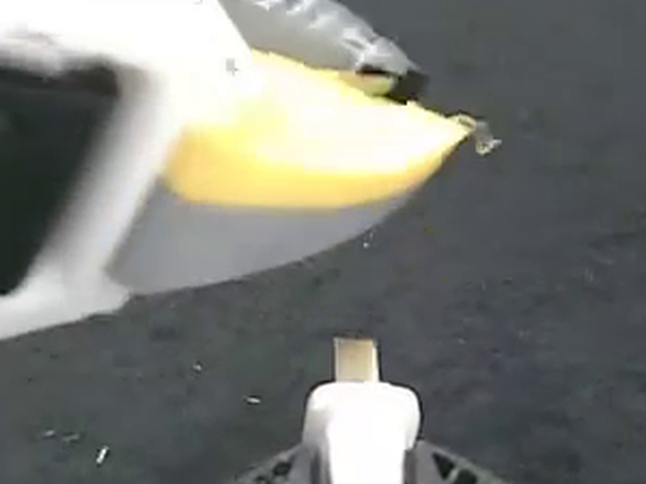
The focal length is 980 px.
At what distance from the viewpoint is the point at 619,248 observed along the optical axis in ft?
0.86

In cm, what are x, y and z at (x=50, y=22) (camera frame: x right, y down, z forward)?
(-2.6, -2.1, 10.1)

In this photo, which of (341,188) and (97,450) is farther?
(97,450)

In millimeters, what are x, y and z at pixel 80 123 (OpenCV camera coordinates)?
(-25, -12, 105)

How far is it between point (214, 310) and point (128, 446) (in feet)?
0.13

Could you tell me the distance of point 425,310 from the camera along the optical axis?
243 mm

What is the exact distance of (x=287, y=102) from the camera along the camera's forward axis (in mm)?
129

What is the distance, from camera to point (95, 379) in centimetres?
22.5

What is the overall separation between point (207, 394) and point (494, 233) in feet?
0.29

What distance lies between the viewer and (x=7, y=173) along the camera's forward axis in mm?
106

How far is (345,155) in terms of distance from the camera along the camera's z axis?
0.13 m

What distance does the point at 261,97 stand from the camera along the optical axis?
12.4 cm

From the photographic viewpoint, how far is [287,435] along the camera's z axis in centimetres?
21.9

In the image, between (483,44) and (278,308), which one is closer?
(278,308)

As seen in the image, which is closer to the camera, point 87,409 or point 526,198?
point 87,409

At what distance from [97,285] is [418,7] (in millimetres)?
226
